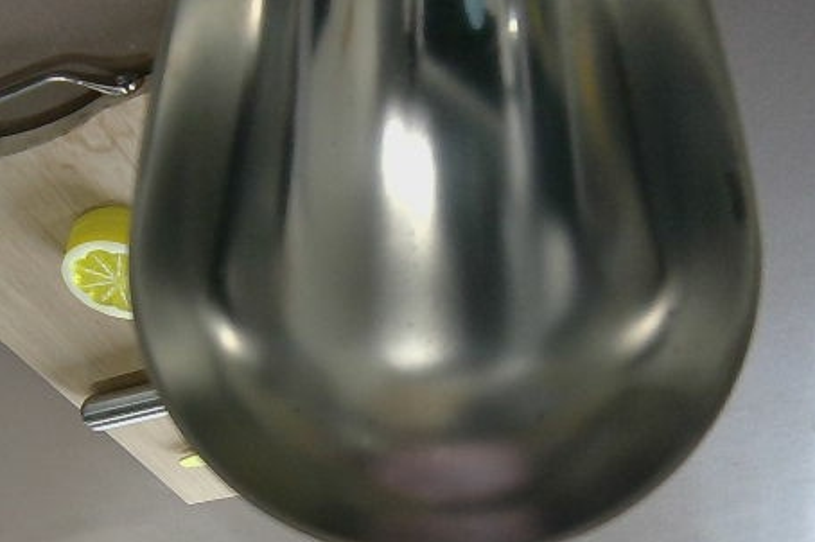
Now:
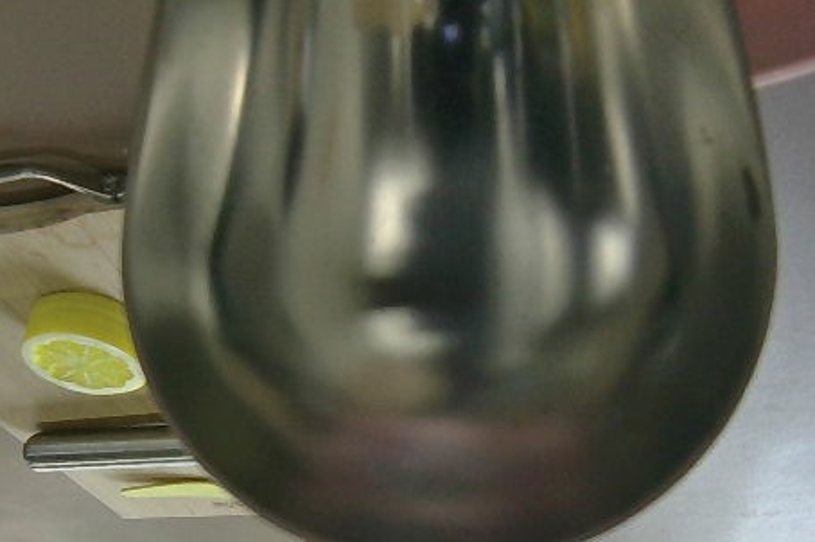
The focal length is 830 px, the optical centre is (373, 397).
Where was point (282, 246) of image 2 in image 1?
moved
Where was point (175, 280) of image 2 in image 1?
moved
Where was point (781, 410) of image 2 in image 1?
out of view
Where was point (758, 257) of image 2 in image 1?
on the gripper
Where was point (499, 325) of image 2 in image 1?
moved
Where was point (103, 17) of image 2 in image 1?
out of view
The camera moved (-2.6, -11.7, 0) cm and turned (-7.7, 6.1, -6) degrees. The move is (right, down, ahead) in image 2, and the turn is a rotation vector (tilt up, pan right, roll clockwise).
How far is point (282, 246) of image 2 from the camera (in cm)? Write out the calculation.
Match in image 1: it moved, so can't triangulate
Depth by eye ≈ 7.6 cm
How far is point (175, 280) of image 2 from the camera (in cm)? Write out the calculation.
Match in image 1: it moved, so can't triangulate
Depth by eye ≈ 8.5 cm
